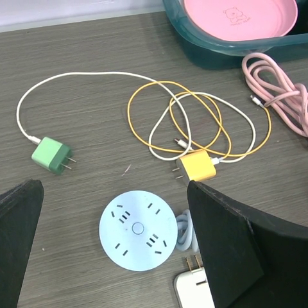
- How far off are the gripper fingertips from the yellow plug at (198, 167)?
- About 23.9cm.
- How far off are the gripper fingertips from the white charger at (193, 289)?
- About 23.6cm.
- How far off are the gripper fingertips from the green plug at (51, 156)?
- About 23.1cm.
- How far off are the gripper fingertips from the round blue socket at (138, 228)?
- About 18.7cm.
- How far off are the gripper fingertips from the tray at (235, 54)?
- About 37.5cm.
